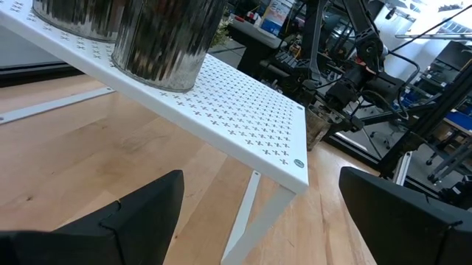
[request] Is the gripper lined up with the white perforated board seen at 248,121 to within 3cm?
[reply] yes
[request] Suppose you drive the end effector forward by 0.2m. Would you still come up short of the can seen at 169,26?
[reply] no
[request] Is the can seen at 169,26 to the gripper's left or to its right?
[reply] left
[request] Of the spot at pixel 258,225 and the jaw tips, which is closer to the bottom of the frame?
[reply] the spot at pixel 258,225
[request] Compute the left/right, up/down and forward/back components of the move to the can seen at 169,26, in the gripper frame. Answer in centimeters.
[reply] left 6.2cm, up 7.1cm and forward 9.8cm
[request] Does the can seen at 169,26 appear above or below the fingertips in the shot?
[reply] above
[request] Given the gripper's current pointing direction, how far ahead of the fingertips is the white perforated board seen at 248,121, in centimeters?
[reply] 12.5cm
